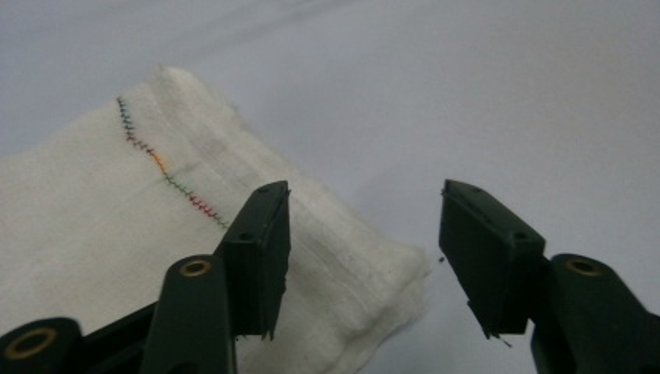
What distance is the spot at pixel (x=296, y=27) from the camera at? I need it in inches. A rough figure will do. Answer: 8 inches
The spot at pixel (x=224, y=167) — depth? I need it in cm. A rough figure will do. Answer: 15 centimetres
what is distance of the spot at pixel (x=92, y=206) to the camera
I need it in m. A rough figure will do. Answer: 0.14 metres
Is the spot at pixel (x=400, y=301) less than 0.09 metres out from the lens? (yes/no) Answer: No
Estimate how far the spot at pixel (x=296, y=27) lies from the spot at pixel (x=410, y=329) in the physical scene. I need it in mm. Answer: 178 millimetres
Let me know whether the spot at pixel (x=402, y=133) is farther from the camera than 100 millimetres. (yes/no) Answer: Yes
